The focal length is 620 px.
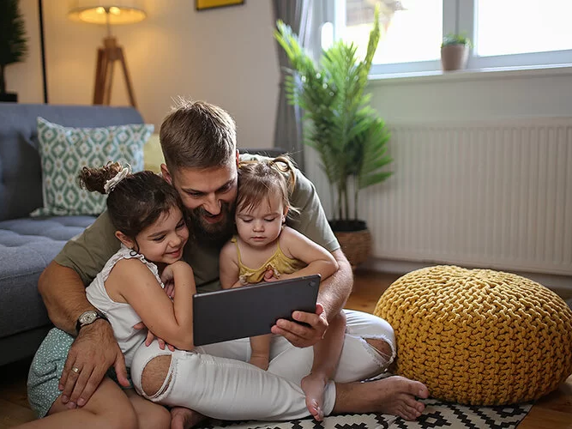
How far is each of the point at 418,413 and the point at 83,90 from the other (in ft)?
11.4

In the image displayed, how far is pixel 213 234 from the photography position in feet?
5.26

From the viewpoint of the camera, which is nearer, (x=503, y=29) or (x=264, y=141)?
(x=503, y=29)

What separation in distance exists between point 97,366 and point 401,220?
2.11 m

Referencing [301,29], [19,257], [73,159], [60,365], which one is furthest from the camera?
[301,29]

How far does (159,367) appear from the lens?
140 centimetres

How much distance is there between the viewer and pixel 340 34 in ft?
11.2

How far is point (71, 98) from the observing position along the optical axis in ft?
14.1

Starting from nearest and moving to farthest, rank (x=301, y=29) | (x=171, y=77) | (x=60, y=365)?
(x=60, y=365), (x=301, y=29), (x=171, y=77)

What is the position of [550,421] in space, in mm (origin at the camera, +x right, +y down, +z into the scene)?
(664, 521, 1574)

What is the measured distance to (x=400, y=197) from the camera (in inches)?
125

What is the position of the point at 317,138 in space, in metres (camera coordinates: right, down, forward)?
(0.16, -0.38, 3.05)

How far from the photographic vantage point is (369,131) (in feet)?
9.81

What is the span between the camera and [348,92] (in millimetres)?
2942

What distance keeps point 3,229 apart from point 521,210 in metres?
2.22

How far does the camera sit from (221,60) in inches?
144

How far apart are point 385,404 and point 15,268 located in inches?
43.0

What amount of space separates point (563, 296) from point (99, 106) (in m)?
2.38

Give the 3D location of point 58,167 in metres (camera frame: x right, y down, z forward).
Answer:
(-0.95, -0.20, 2.55)

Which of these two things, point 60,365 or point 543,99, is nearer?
point 60,365

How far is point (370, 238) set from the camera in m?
3.08

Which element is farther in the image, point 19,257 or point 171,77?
point 171,77

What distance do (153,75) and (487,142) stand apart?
84.7 inches
